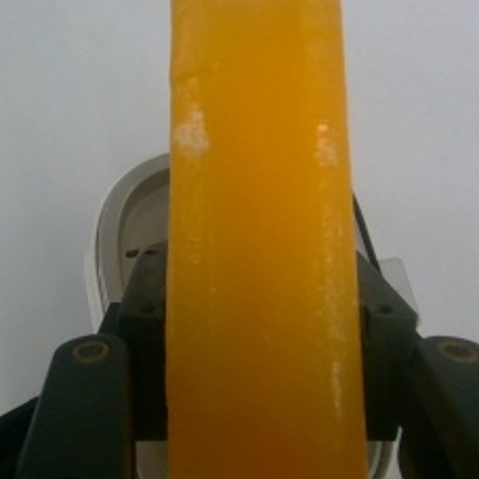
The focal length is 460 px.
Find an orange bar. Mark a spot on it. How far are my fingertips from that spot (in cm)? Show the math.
Where the fingertips would meet: at (243, 278), depth ≈ 11.2 cm
Orange bar: at (265, 366), depth ≈ 6.9 cm
Ahead = object depth - fingertip depth = 6.9 - 11.2 = -4.3 cm
Right of the fingertips ≈ 0.0 cm
Down from the fingertips ≈ 1.1 cm
Straight-line distance = √(ahead² + right² + down²) = √((-4.3)² + 0.0² + 1.1²) = 4.4 cm
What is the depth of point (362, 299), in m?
0.083
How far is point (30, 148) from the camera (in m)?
0.203
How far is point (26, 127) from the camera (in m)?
0.205
